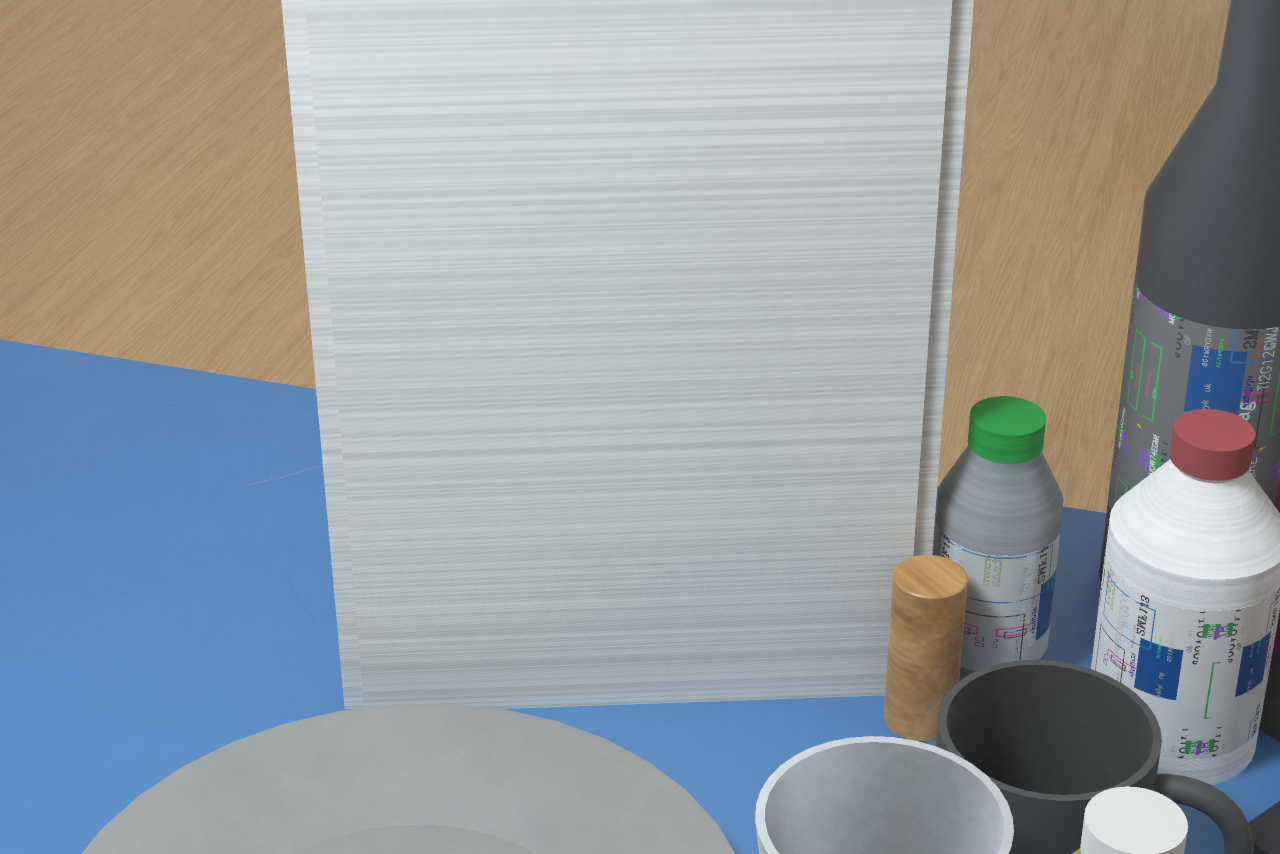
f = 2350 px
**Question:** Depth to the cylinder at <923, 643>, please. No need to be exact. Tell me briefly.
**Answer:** Roughly 93 centimetres.

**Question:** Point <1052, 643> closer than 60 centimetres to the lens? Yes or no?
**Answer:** no

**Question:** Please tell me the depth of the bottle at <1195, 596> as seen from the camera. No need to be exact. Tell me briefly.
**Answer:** 88 centimetres, roughly.

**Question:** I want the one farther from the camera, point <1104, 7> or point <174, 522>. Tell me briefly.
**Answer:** That's point <1104, 7>.

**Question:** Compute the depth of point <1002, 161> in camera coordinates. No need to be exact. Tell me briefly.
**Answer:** 282 centimetres or so.

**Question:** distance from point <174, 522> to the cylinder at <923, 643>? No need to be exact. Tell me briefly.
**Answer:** The distance is about 37 centimetres.

